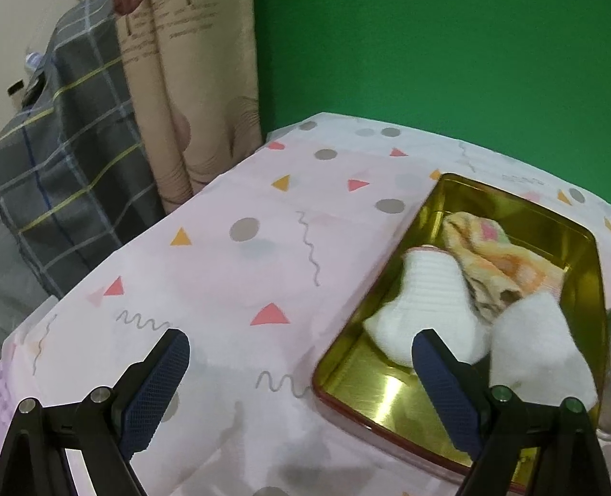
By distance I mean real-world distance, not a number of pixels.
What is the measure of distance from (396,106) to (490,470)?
1.658ft

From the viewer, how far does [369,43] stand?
39.7 centimetres

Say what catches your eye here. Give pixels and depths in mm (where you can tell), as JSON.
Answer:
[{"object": "gold tin", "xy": [588, 260]}, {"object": "orange cloth", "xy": [490, 260], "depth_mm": 195}]

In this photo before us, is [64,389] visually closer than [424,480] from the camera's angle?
No

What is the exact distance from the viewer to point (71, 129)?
0.425 m

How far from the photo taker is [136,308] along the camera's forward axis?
0.783ft

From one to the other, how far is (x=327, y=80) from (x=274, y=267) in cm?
40.8

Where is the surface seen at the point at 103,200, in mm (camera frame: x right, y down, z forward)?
(-437, -105, 529)

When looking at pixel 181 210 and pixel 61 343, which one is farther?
pixel 181 210

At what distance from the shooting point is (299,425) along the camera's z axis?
0.534 feet

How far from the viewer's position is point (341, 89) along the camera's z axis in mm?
484

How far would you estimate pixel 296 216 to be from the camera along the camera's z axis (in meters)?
0.306

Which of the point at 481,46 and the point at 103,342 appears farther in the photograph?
the point at 481,46

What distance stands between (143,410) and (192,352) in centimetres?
14.5

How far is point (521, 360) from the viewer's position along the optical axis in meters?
0.122

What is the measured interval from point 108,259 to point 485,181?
0.471 metres

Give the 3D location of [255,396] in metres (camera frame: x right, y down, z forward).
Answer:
(-0.033, 0.099, 0.178)

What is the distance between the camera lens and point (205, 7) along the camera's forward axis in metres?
0.297
